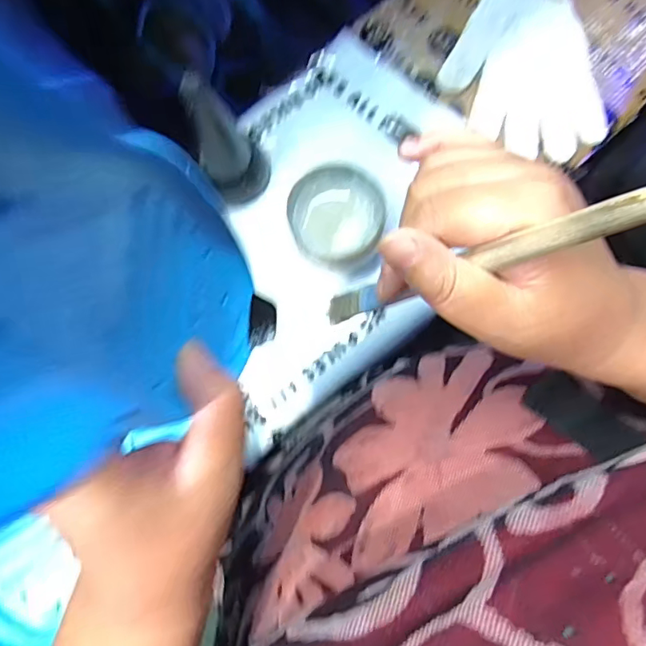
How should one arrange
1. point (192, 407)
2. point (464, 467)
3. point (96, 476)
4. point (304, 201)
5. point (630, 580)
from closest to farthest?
point (630, 580) < point (96, 476) < point (192, 407) < point (464, 467) < point (304, 201)

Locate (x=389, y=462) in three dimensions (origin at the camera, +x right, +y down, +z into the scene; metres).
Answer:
(0.036, 0.075, 0.277)

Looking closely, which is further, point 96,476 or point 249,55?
point 249,55

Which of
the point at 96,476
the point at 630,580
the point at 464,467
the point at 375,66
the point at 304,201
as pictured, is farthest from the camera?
the point at 375,66

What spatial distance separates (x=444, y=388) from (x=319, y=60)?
1.183 feet

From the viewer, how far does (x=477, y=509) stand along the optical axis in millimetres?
240

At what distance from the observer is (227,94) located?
0.496 meters

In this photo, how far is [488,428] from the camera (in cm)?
26.6

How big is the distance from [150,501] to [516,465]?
16.5 cm

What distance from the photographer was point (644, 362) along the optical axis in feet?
0.704

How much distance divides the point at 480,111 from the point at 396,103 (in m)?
0.080

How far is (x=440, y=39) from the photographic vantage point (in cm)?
48.7

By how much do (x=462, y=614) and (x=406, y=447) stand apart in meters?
0.114

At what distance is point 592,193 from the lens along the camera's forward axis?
2.303 feet

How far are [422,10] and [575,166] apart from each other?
0.708 feet

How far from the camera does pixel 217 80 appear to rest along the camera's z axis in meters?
0.501

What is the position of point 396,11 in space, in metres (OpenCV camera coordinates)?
(0.073, -0.309, 0.494)

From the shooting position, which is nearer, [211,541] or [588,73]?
[211,541]

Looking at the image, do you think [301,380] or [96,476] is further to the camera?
[301,380]

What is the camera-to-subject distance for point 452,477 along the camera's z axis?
254mm

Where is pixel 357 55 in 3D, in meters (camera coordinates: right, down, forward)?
(0.034, -0.260, 0.487)

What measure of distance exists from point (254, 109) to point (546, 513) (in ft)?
1.390

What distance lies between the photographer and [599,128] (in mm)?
468
